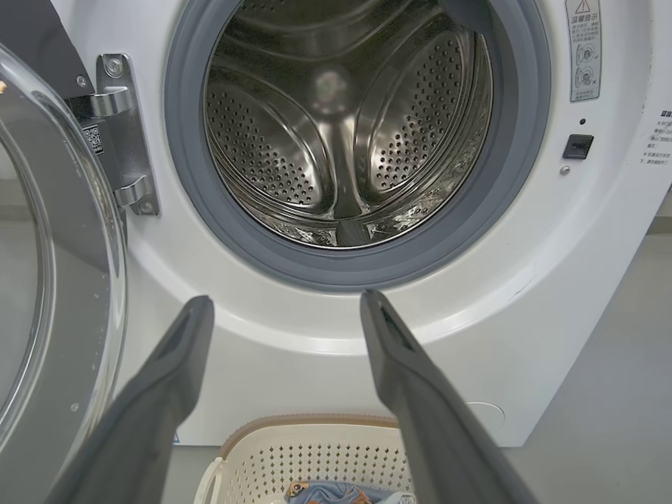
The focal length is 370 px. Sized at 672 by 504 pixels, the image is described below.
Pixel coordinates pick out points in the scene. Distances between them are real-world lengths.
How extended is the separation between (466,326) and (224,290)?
25.6 cm

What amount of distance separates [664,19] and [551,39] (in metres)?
0.073

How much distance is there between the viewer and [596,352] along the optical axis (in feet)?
2.482

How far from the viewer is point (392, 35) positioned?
19.51 inches

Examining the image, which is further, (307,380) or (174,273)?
(307,380)

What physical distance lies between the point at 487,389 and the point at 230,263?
340 mm

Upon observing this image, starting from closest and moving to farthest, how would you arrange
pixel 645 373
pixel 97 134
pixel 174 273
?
pixel 97 134, pixel 174 273, pixel 645 373

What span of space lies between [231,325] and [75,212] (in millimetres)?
240

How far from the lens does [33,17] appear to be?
17.9cm

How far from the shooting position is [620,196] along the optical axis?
342mm

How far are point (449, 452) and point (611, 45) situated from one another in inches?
13.54

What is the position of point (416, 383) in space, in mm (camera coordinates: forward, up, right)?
(82, -28, 17)

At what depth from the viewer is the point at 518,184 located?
34.6cm

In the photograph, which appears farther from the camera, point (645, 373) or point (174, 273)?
point (645, 373)

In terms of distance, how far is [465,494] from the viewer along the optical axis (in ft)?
0.214

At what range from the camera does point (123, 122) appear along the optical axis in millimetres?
262

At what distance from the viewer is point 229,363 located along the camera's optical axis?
413mm

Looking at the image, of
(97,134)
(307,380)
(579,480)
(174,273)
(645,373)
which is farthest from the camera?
(645,373)

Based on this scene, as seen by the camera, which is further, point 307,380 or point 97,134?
point 307,380

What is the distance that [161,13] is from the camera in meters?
0.242

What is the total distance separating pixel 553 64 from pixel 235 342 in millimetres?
380

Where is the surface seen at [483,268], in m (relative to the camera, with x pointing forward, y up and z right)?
(0.393, -0.017, 0.146)

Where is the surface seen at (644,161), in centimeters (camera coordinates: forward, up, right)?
(32.5, 7.5, 25.5)
